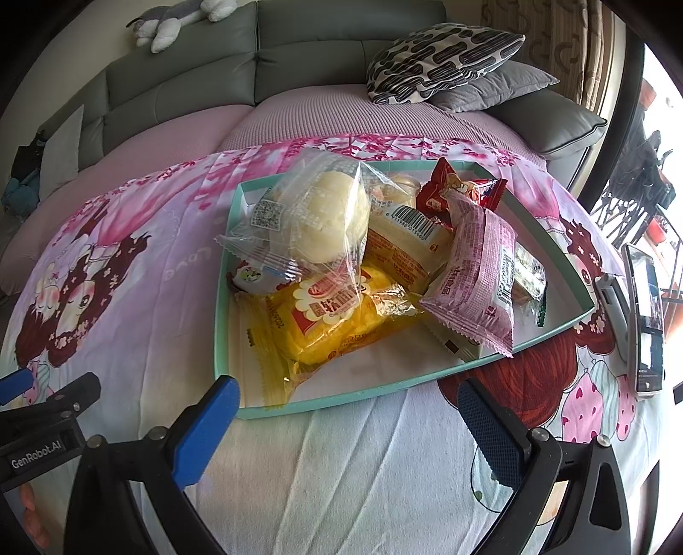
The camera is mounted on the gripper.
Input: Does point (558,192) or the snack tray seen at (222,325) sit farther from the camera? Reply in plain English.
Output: I'd go with point (558,192).
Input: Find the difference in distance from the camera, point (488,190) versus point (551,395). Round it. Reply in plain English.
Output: 0.06 m, approximately.
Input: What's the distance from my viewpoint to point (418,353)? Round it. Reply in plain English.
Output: 0.17 m, roughly.
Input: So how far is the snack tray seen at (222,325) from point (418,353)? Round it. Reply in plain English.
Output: ~0.13 m
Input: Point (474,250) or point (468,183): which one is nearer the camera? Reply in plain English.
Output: It's point (474,250).
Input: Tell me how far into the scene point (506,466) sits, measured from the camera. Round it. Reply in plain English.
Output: I'd say 0.06 m.
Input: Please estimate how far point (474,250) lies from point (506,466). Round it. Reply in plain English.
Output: approx 0.11 m
